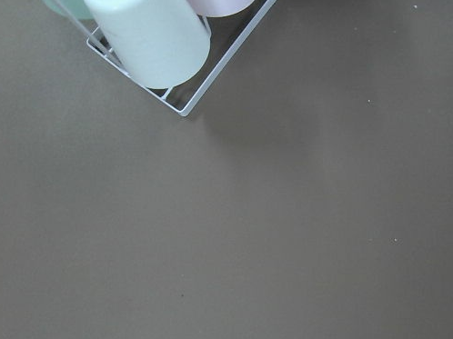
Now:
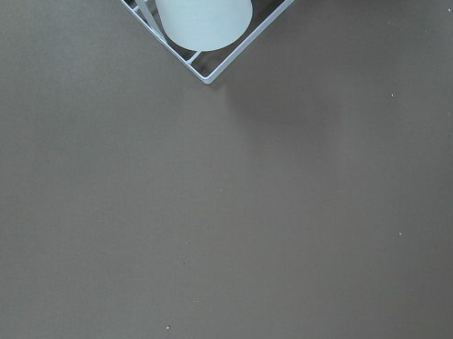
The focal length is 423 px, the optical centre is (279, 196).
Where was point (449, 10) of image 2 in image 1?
[415, 6]
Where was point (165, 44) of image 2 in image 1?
[138, 84]
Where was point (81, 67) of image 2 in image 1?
[64, 118]
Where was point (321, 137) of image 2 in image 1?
[302, 153]
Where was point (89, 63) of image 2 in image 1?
[71, 112]
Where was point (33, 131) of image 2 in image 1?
[26, 185]
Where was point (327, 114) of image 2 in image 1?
[305, 128]
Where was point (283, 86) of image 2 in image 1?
[258, 108]
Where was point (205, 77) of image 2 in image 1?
[180, 110]
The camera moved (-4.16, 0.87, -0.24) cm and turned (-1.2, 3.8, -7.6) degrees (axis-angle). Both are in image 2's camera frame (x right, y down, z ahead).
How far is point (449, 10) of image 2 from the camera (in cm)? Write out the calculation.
Same point in image 1: (415, 6)
Lens distortion: small
With the camera's turn undone = (415, 6) rotated by (1.2, -3.8, 7.6) degrees = (410, 17)
Disparity in x = 410 - 449 = -39 px
Pixels from centre = 410 - 279 = 131 px
Depth = (focal length × move right - pixels from centre × move ahead) / disparity = (423 × (-4.16) - 131 × (-0.24)) / (-39) = (-1759.68 - (-31.44)) / (-39) = -1728.24 / (-39) = 44.3 cm
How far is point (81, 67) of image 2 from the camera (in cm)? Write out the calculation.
Same point in image 1: (64, 118)
Lens distortion: small
With the camera's turn undone = (64, 118) rotated by (1.2, -3.8, 7.6) degrees = (40, 75)
Disparity in x = 40 - 81 = -41 px
Pixels from centre = 40 - 279 = -239 px
Depth = (focal length × move right - pixels from centre × move ahead) / disparity = (423 × (-4.16) - (-239) × (-0.24)) / (-41) = (-1759.68 - 57.36) / (-41) = -1817.04 / (-41) = 44.3 cm
